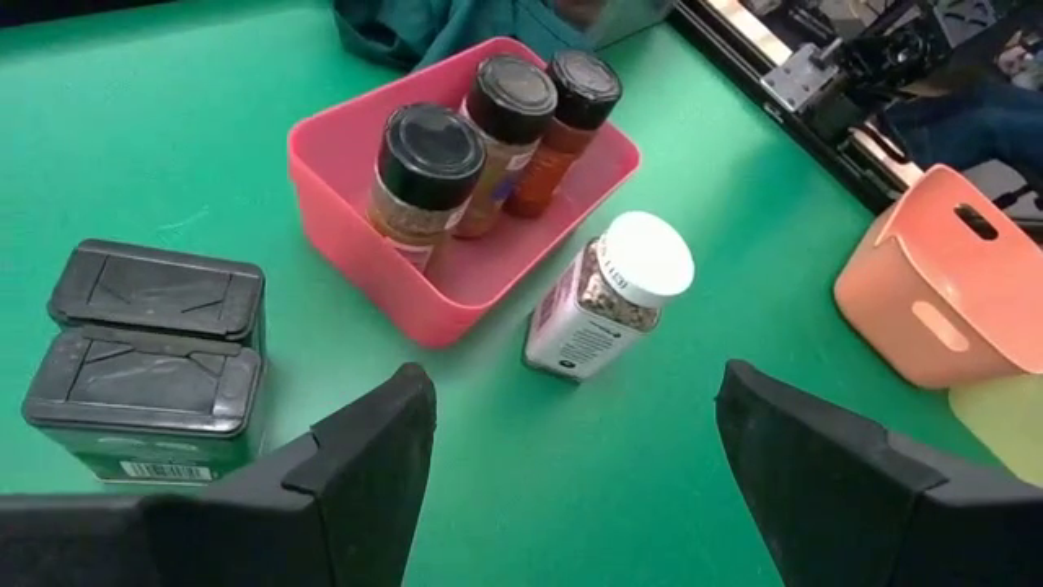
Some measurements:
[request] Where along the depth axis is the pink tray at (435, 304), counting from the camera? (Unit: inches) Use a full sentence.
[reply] The pink tray at (435, 304) sits 9.5 in from the camera.
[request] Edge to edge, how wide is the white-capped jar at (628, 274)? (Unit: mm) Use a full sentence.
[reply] From the image, the width of the white-capped jar at (628, 274) is estimated at 51 mm.
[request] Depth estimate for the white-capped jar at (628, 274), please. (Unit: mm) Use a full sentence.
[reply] The white-capped jar at (628, 274) appears at a camera distance of 228 mm.
